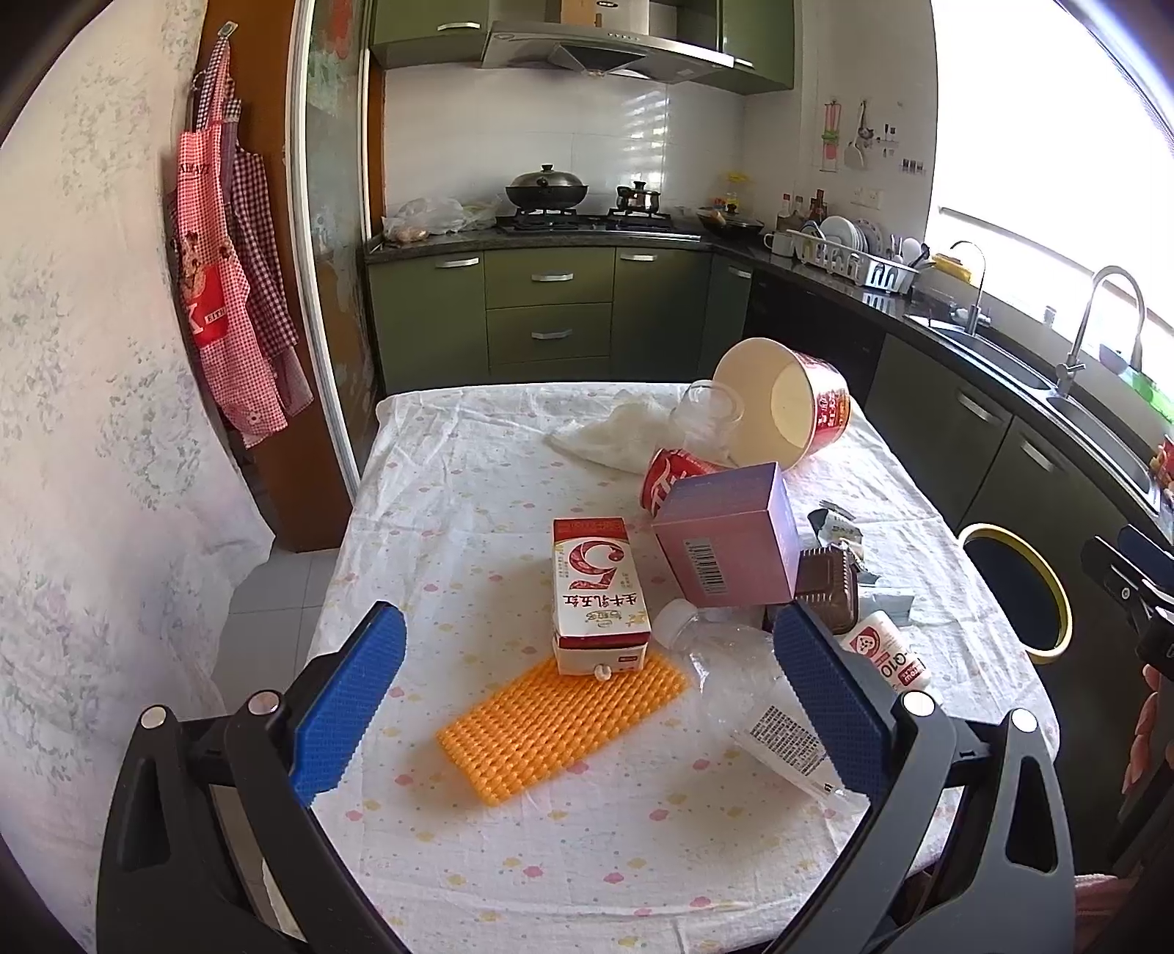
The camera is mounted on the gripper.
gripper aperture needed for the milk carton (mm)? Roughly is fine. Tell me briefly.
That'd be about 52 millimetres.
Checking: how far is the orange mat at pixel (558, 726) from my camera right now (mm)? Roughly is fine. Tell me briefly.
Somewhere near 217 millimetres.
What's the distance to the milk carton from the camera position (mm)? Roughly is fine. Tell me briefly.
Depth: 261 millimetres.
